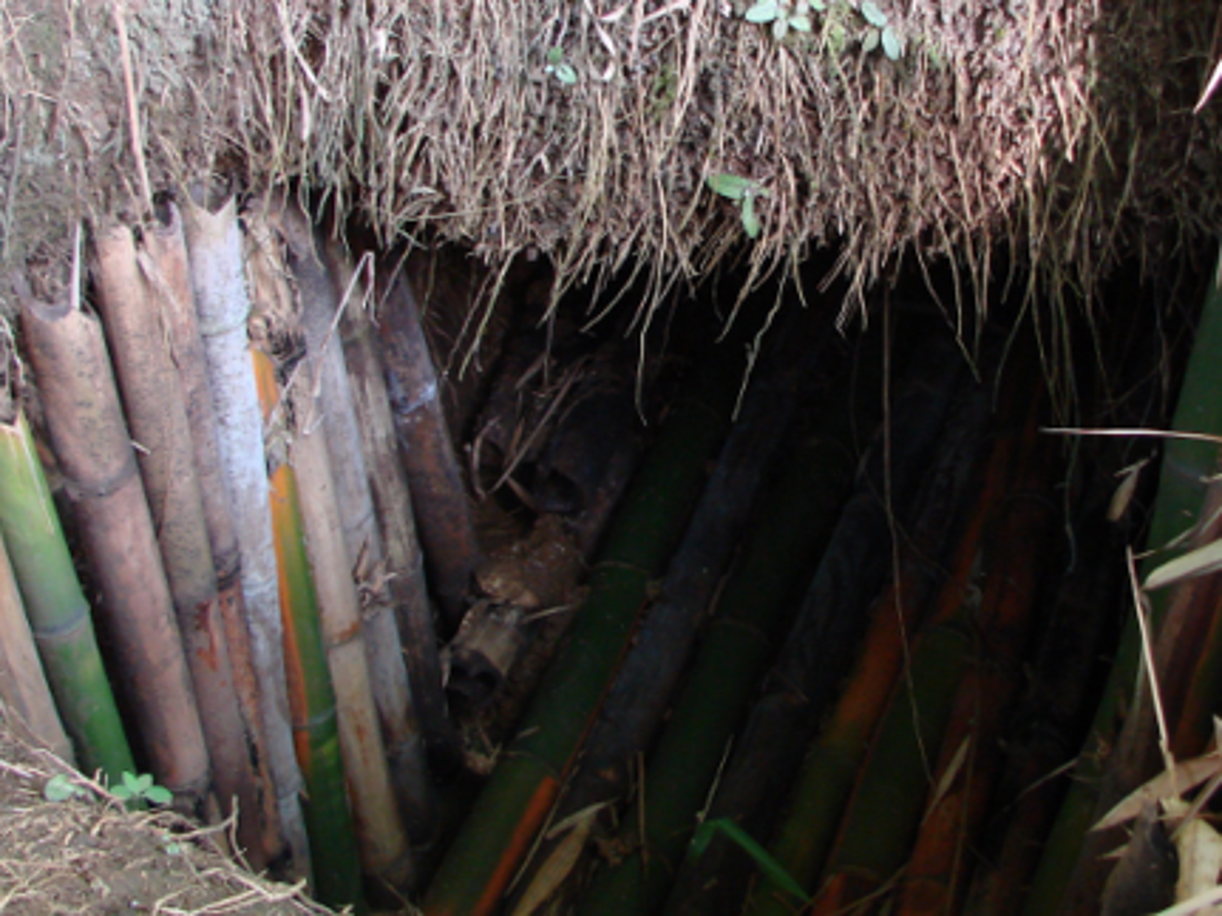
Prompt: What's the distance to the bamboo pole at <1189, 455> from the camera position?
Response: About 1.16 metres

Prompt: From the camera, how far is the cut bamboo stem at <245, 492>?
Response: About 1.34 metres

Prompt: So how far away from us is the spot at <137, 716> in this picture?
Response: About 1.28 metres

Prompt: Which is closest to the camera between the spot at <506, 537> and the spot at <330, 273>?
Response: The spot at <330, 273>

